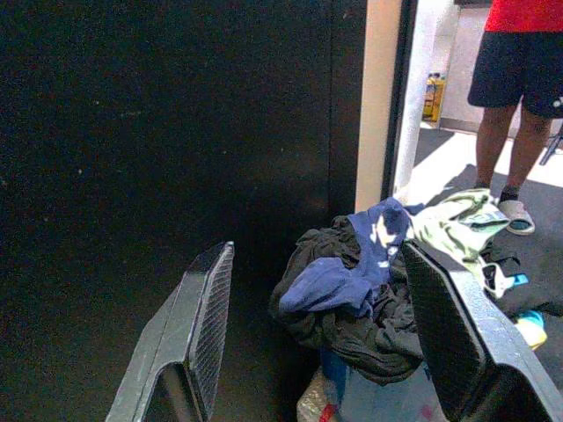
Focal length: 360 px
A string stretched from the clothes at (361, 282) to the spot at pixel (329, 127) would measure 251 mm.
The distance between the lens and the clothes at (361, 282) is 415 mm.
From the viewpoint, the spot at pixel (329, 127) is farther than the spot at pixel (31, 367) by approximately 251 mm.
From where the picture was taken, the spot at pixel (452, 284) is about 83 mm away.
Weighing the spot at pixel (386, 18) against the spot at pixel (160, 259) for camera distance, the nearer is the spot at pixel (160, 259).
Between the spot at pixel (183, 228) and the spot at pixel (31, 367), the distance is 174 mm.
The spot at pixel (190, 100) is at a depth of 339 mm.
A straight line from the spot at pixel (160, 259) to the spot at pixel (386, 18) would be 1066 mm long.
